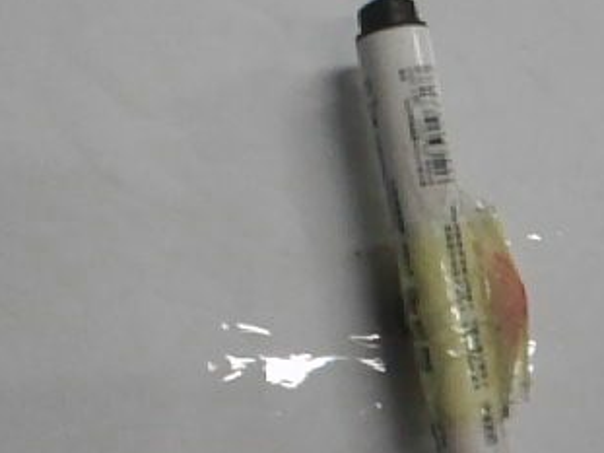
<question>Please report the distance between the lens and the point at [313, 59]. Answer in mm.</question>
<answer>226 millimeters</answer>
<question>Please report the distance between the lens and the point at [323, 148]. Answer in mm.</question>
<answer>225 millimeters</answer>
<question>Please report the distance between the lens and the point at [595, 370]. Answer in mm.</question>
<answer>229 millimeters</answer>
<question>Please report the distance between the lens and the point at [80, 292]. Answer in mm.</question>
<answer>215 millimeters</answer>
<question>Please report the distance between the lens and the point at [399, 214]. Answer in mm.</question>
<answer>206 millimeters</answer>
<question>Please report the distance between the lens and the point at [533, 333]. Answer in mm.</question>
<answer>228 millimeters</answer>
